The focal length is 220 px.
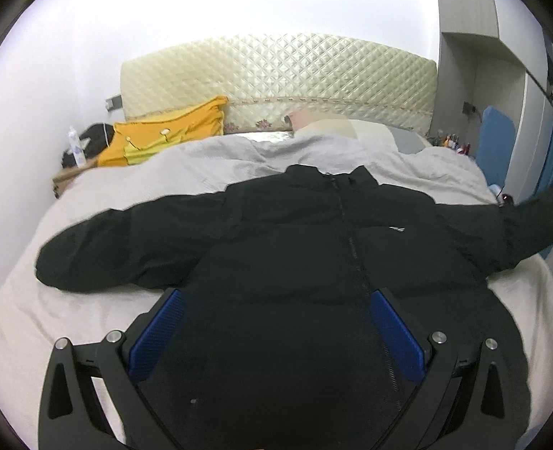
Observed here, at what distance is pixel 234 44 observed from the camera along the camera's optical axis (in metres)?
0.745

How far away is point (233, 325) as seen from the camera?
0.764 feet

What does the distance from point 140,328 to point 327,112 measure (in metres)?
1.098

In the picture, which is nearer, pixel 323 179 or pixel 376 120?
pixel 323 179

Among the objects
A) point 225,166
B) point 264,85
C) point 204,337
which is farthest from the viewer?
point 264,85

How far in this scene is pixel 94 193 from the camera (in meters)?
0.521

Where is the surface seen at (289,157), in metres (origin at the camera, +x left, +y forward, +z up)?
(-0.035, 0.593, 0.187)

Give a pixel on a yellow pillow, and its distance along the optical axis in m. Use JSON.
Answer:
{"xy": [164, 136], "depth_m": 0.778}

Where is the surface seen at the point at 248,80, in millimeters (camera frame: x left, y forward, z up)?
(130, 859, 668)

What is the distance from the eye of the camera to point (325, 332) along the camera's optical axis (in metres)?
0.218

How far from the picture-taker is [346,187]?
0.454 meters

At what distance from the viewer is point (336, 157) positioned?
59.6 cm

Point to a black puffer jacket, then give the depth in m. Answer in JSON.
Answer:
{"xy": [297, 248], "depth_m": 0.330}

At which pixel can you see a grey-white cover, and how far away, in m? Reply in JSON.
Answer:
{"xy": [99, 190], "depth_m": 0.535}

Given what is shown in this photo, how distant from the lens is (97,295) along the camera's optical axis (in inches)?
11.04

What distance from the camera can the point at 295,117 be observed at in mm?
873

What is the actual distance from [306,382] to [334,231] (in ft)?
0.812

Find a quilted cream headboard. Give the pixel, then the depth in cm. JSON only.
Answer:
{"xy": [279, 79], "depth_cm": 86.4}

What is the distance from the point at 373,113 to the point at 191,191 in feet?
3.152

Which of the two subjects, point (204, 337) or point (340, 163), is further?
point (340, 163)

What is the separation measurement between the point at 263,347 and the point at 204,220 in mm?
233
